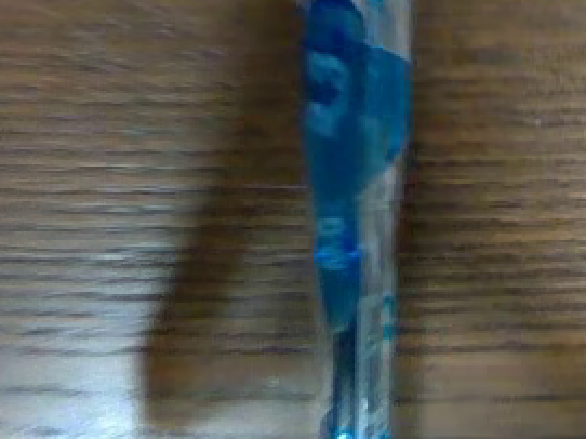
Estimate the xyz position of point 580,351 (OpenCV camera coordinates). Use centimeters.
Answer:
(3.8, 1.7, 8.8)

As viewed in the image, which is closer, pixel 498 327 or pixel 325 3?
pixel 325 3

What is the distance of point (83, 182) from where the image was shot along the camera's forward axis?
9.4 centimetres

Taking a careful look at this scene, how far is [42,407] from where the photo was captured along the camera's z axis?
0.108 metres

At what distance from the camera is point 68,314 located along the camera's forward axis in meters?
0.102

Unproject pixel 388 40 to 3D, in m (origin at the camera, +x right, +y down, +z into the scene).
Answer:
(0.010, -0.019, 0.073)

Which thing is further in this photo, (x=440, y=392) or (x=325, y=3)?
(x=440, y=392)

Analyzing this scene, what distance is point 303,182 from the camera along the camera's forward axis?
0.088m

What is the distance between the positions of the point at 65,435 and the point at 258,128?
0.057 metres

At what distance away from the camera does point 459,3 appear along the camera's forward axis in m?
0.077

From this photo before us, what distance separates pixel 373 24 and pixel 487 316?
0.041 m

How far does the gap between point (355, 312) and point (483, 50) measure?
1.32 inches

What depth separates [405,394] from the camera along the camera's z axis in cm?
9.6

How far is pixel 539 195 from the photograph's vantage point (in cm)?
8.3

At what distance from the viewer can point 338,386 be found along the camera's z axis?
0.087 m

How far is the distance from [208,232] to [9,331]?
0.112 ft

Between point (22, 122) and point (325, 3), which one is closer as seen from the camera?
point (325, 3)

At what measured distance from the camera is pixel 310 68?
71mm

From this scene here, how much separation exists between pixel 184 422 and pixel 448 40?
0.065 meters

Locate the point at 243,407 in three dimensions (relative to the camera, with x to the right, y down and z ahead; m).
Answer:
(-0.007, 0.027, 0.102)
